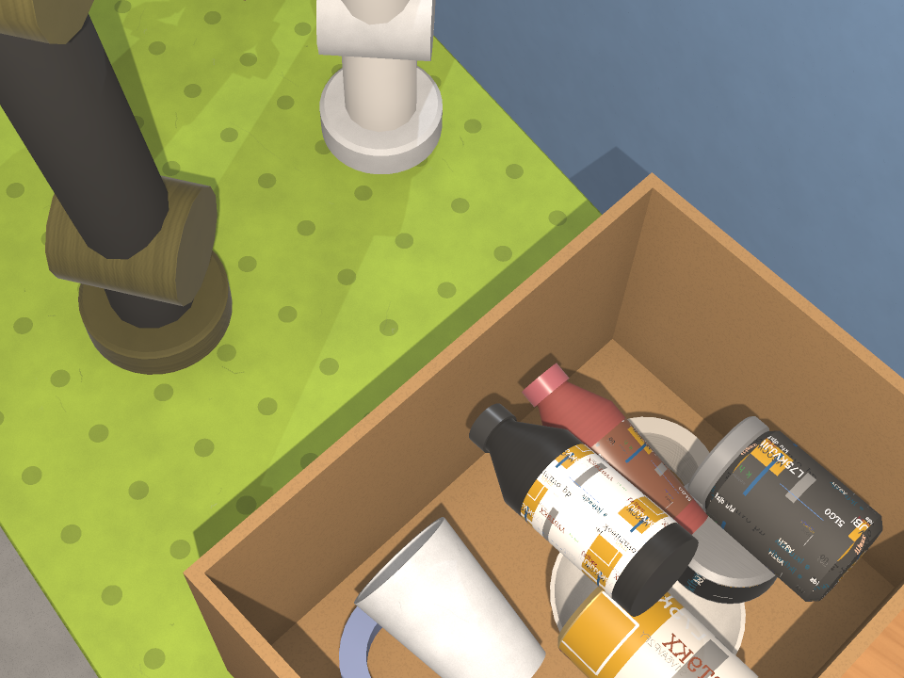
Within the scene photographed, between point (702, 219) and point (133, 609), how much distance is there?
0.489 m

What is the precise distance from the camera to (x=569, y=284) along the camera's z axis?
95.7 centimetres

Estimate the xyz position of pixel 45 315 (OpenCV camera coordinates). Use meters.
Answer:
(-0.324, -0.018, 1.142)

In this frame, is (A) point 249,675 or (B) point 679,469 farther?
(B) point 679,469

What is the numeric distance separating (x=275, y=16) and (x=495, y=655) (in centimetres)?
64.0

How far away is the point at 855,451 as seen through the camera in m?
0.968

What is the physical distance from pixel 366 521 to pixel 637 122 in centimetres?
82.7

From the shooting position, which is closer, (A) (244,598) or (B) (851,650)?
(B) (851,650)

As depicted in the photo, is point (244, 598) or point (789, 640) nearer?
point (244, 598)

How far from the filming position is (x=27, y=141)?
0.849 meters

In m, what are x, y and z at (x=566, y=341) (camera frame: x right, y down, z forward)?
(0.084, 0.002, 1.046)

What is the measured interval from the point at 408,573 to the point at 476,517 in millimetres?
157

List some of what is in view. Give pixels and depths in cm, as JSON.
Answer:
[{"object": "jar", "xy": [784, 508], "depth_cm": 89.4}, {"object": "cup", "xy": [449, 610], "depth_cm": 92.3}]

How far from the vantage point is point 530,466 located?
86.5 centimetres

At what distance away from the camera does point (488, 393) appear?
989 mm

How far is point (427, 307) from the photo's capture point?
1153mm

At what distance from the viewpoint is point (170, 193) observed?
1006mm

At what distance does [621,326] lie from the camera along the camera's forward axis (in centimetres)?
111.3
